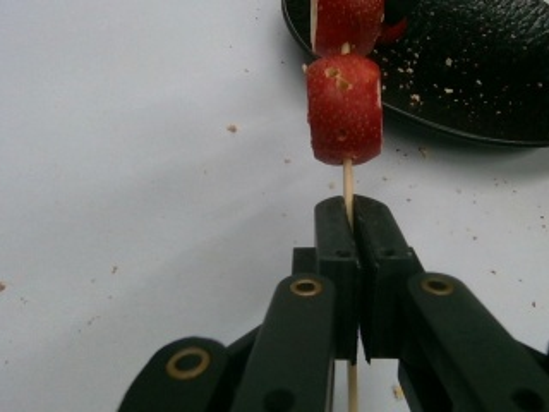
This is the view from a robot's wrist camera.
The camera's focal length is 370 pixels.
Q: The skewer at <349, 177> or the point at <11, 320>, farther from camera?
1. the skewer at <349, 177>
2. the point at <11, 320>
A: 2
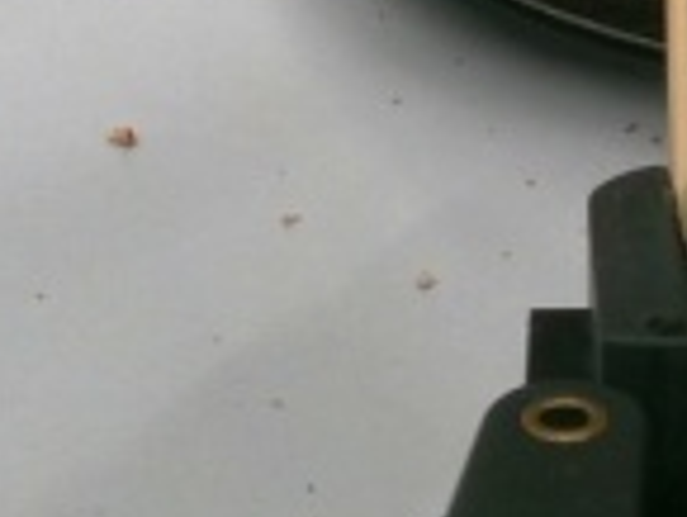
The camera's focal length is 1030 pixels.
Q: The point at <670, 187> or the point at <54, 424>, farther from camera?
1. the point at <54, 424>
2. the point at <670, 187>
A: 1
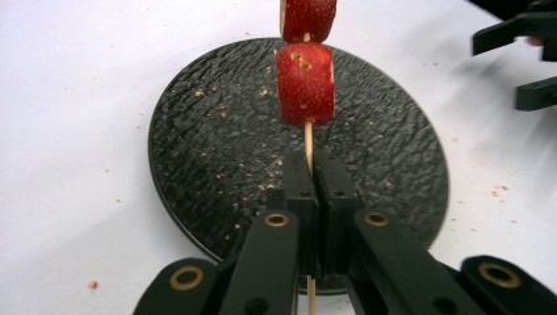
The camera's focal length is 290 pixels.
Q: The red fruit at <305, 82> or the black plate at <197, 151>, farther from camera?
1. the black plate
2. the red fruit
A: 1
